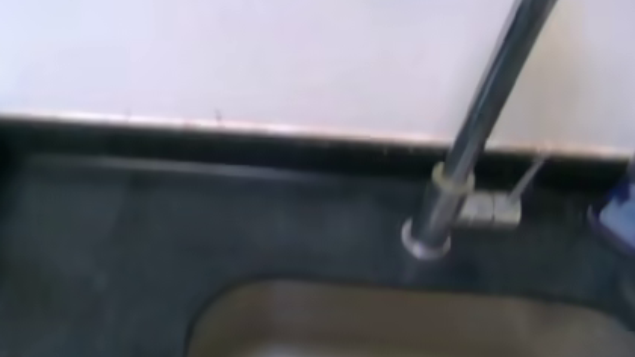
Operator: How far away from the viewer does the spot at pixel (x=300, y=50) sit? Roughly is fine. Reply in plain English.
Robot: From where the picture was taken, the spot at pixel (x=300, y=50) is about 48 centimetres away.
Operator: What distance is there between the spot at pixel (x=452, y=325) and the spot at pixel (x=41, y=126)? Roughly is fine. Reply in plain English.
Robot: From the spot at pixel (x=452, y=325) to the spot at pixel (x=41, y=126) it is 48 centimetres.
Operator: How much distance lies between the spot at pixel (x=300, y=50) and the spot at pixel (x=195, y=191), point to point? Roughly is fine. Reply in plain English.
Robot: The spot at pixel (x=195, y=191) lies at a distance from the spot at pixel (x=300, y=50) of about 18 centimetres.
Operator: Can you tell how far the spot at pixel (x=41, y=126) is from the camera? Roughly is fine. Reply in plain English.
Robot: Looking through the camera, the spot at pixel (x=41, y=126) is about 52 centimetres away.
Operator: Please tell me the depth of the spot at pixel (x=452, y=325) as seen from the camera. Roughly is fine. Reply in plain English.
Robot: The camera is separated from the spot at pixel (x=452, y=325) by 47 centimetres.
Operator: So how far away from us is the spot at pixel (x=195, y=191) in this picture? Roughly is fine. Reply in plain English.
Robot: The depth of the spot at pixel (x=195, y=191) is 53 centimetres.
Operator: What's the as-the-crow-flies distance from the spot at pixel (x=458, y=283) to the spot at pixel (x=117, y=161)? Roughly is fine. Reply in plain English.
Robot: The estimated distance from the spot at pixel (x=117, y=161) to the spot at pixel (x=458, y=283) is 39 centimetres.
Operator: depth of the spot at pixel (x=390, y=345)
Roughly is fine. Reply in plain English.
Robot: The spot at pixel (x=390, y=345) is at a depth of 44 centimetres.
